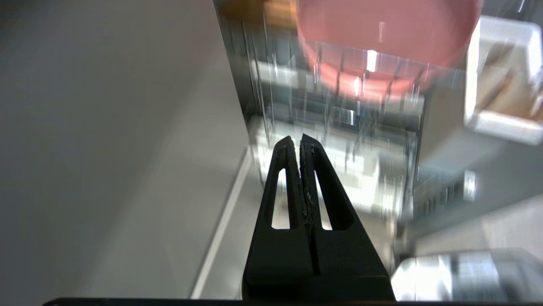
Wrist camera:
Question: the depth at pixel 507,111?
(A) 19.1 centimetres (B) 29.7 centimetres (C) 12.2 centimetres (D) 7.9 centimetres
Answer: (B) 29.7 centimetres

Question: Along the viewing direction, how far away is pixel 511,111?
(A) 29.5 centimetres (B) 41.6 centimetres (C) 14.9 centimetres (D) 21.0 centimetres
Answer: (A) 29.5 centimetres

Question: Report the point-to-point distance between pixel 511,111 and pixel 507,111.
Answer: 0.4 centimetres

